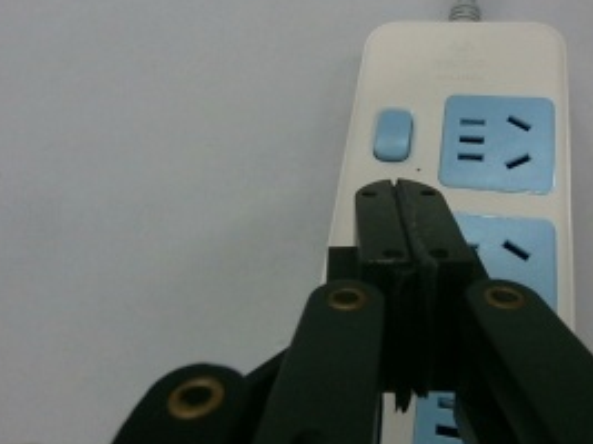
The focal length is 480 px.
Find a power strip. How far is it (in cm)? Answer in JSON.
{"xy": [458, 127], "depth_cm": 15.6}
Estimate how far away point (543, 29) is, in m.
0.167
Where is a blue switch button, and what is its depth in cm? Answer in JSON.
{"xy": [396, 123], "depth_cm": 15.8}
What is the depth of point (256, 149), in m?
0.201
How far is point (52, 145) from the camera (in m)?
0.219
